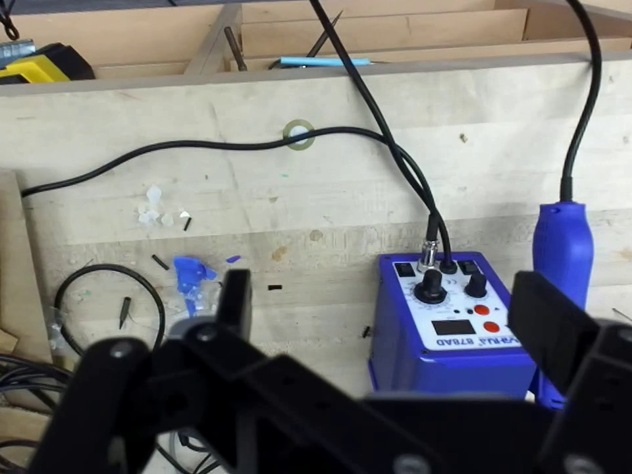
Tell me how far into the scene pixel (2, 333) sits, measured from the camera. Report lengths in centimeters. 44.2 cm
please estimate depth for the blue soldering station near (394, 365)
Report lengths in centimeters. 42.9 cm
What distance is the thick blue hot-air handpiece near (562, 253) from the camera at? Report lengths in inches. 15.1 in
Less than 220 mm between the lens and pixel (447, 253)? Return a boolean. false
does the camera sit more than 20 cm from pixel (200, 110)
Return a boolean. true
